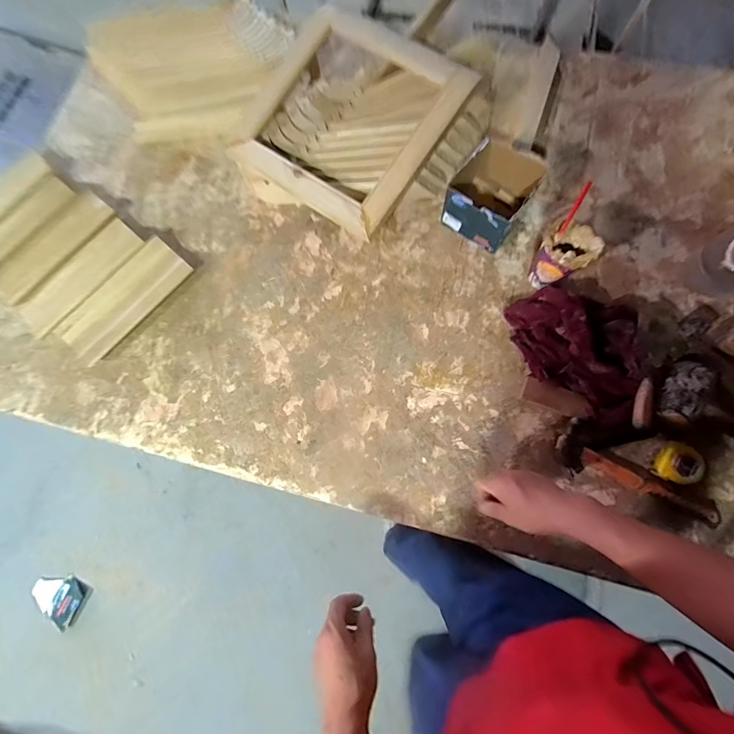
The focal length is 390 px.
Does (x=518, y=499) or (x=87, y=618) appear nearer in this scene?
(x=518, y=499)

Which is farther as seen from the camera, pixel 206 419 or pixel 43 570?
pixel 43 570

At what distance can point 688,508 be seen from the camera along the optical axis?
0.64m

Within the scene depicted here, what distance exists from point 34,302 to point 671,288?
125.2 centimetres

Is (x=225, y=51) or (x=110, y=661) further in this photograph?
(x=110, y=661)

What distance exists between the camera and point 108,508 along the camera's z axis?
138.4 cm

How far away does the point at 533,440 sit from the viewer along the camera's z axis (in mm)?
705

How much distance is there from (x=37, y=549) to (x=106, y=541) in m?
0.23

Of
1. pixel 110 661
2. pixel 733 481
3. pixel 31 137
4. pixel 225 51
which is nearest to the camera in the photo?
pixel 733 481

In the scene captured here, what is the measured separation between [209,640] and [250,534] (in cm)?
34.9

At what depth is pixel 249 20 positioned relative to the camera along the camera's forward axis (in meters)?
0.85

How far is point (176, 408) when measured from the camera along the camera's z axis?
74.9cm

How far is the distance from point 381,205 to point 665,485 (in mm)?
695

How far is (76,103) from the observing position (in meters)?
0.87

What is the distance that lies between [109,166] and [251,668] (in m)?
1.53

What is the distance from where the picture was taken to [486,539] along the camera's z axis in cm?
67.2

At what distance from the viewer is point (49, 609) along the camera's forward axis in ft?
4.25

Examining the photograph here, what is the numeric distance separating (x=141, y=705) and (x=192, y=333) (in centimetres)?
128.1

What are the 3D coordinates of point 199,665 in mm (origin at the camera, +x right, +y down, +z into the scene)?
(-555, 993, 1290)

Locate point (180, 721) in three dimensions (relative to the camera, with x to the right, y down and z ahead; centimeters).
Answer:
(-59.3, 113.0, 123.6)

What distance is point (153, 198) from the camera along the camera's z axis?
83.7cm

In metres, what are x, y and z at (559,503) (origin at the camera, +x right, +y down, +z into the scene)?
(0.244, 0.173, 0.492)

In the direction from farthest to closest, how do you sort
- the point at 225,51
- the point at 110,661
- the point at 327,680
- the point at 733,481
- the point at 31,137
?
1. the point at 31,137
2. the point at 110,661
3. the point at 225,51
4. the point at 733,481
5. the point at 327,680
